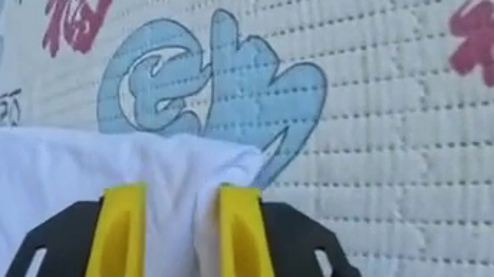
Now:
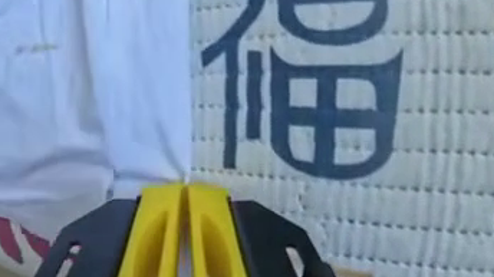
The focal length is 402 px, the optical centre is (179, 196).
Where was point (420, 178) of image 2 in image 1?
out of view
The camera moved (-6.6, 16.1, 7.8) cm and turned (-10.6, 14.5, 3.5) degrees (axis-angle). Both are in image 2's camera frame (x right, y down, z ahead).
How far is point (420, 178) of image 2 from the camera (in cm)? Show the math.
In image 1: out of view, so can't triangulate
Depth by eye: about 13.2 cm
